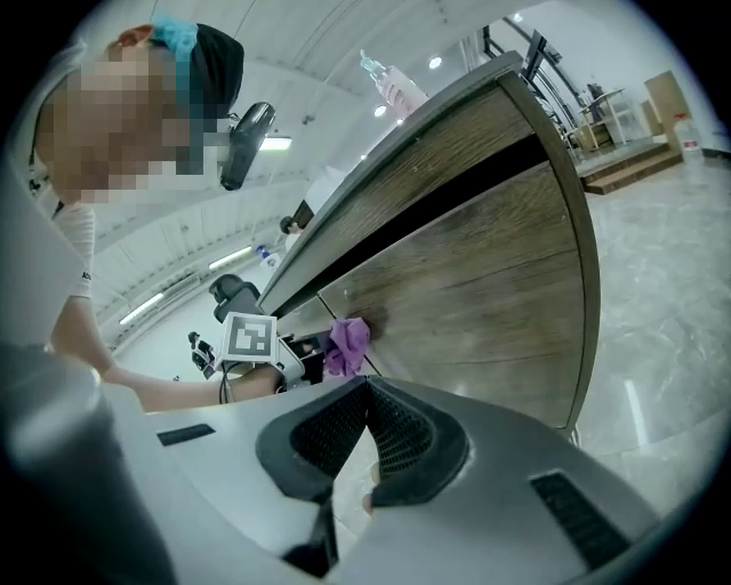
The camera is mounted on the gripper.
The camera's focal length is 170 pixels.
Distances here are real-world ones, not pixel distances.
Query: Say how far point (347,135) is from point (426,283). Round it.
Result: 3.5 metres
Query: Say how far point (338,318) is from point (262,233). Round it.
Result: 4.7 metres
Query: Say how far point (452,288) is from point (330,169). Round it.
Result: 3.9 metres
